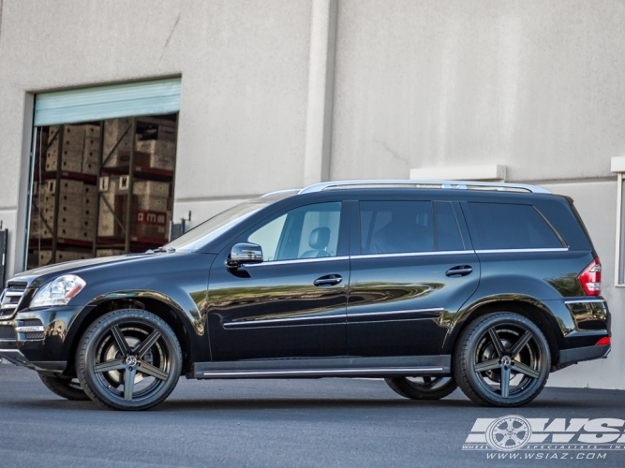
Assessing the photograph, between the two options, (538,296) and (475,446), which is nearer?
(475,446)

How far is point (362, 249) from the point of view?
9276 mm

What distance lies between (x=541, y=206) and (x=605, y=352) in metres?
1.31

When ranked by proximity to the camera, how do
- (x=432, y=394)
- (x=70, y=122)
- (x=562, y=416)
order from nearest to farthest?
(x=562, y=416) → (x=432, y=394) → (x=70, y=122)

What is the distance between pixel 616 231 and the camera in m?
14.3

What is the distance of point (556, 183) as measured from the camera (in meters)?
14.9

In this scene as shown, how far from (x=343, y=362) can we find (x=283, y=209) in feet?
4.19

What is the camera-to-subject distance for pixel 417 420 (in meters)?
8.37

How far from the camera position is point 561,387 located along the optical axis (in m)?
14.4

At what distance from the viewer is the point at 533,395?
9.59 meters

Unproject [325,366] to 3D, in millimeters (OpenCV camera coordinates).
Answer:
(99, 996, 9001)

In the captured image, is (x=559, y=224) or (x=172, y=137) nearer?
(x=559, y=224)

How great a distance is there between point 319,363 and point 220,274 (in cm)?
100

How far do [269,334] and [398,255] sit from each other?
126 centimetres

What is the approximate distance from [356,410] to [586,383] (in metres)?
5.95

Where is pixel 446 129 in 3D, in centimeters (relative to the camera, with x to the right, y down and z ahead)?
(176, -137, 1574)

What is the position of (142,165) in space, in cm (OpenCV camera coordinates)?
(-358, -145, 2525)

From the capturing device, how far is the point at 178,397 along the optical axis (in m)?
10.6

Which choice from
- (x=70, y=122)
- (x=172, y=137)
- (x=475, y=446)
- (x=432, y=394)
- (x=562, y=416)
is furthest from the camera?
(x=172, y=137)

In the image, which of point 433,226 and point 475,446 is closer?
point 475,446

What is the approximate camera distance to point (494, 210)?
9898 mm

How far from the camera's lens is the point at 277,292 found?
8.89 m

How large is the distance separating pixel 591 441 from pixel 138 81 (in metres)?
13.5
